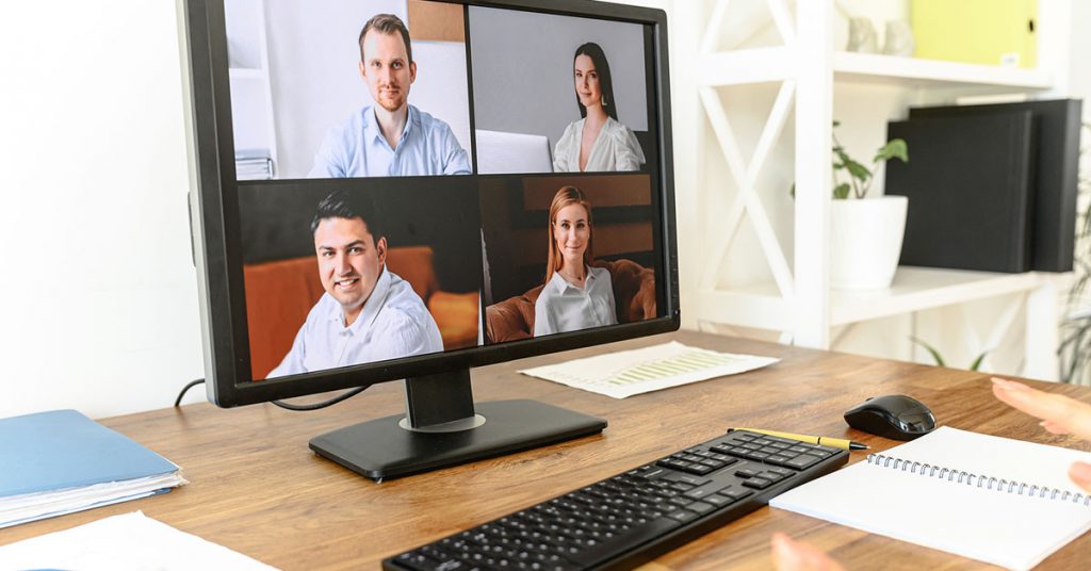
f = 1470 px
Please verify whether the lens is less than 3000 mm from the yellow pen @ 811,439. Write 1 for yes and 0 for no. 1
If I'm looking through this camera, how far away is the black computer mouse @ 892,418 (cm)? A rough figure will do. 139 cm.
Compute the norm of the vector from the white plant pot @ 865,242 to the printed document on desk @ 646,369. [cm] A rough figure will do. 53 cm.
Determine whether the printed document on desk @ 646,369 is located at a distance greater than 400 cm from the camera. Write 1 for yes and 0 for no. 0
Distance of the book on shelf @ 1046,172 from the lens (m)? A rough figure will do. 2.27 m.
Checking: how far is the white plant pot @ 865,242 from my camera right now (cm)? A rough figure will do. 206 cm.
